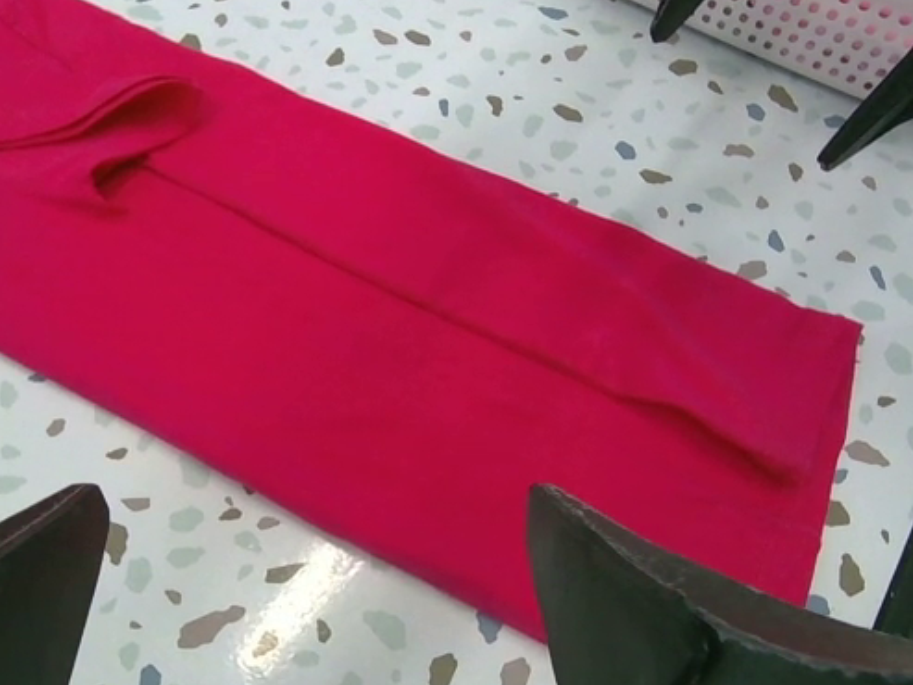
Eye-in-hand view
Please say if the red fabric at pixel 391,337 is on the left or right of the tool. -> For the red fabric at pixel 391,337, it's right.
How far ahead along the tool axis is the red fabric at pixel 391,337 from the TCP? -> It's 0.189 metres.
